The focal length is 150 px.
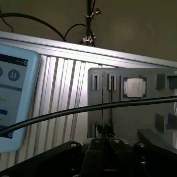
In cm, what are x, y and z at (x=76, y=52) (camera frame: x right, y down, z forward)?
(-2.9, -8.4, 33.9)

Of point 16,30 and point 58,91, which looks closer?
point 58,91

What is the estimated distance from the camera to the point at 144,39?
118.7 centimetres

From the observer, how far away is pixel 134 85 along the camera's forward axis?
32.1 centimetres

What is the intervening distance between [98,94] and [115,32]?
982 mm

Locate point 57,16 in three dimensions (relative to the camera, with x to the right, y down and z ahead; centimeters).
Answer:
(-23.7, -55.9, 113.8)

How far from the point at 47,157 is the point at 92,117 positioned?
0.248 m

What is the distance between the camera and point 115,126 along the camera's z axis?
33.4cm

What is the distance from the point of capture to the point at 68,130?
34.3 cm

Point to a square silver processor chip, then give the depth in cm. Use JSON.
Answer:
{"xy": [135, 87], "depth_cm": 32.2}

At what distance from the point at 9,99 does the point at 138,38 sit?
114.0 cm

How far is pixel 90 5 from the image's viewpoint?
427mm

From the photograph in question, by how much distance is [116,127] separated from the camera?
33.4cm

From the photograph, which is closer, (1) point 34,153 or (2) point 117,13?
(1) point 34,153

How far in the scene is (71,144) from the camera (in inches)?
4.23

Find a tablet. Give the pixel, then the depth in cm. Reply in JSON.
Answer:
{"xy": [1, 99], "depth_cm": 29.7}

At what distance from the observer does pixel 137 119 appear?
1.105 feet

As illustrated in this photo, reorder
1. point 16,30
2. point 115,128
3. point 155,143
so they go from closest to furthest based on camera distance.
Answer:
point 155,143 < point 115,128 < point 16,30

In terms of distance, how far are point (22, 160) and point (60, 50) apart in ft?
0.896

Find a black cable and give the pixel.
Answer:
(141,101)
